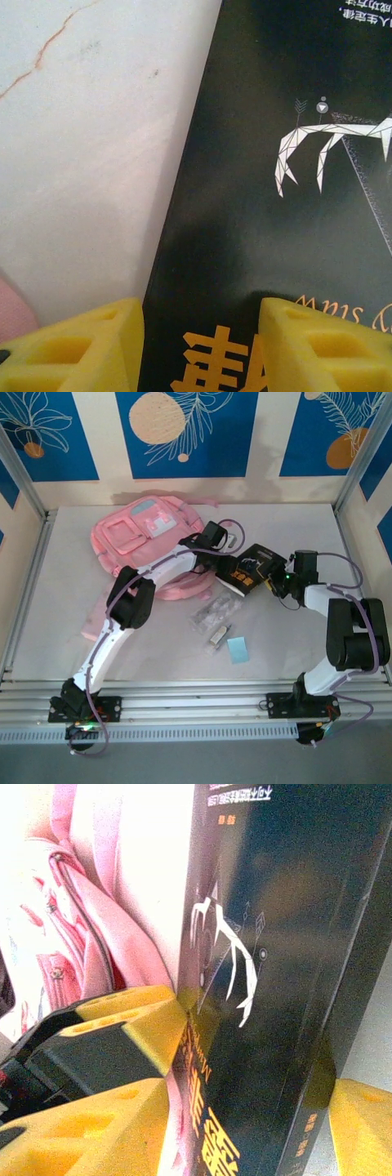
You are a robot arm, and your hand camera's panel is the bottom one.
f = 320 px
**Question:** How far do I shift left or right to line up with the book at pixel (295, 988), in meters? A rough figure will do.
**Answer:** right by 0.01

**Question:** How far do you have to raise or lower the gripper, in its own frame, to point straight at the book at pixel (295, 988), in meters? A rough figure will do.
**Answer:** up by 0.03

